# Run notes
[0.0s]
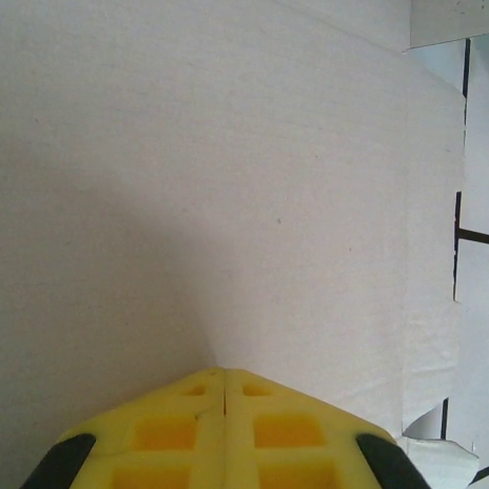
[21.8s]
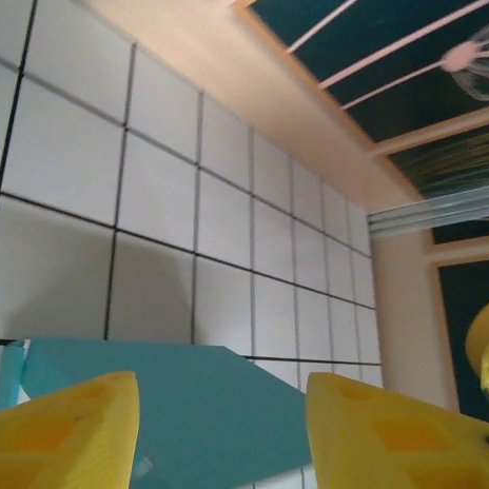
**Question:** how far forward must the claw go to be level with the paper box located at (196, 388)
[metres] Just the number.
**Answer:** 0.130

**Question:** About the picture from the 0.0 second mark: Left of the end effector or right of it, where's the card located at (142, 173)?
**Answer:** left

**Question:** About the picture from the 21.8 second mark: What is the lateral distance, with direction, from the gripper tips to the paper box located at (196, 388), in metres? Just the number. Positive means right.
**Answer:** -0.014

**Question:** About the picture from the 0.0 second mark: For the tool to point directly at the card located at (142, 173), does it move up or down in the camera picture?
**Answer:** up

